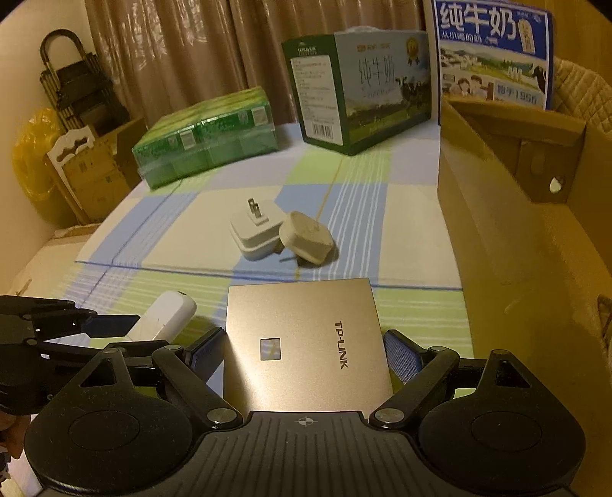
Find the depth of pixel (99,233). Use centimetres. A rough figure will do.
Roughly 43 centimetres from the viewpoint.

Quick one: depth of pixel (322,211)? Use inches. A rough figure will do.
Somewhere near 13 inches.

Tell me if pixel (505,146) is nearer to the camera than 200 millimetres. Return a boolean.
false

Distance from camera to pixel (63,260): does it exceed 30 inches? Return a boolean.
true

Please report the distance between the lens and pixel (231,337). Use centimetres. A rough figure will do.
Roughly 14 centimetres.

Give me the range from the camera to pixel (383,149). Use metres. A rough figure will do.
Pixel (383,149) sits about 0.44 metres away.

